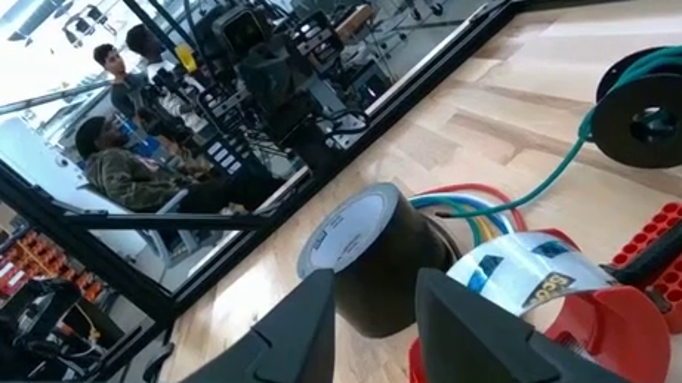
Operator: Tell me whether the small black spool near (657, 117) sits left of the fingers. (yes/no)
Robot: no
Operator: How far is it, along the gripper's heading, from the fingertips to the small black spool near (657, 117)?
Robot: 19.8 cm
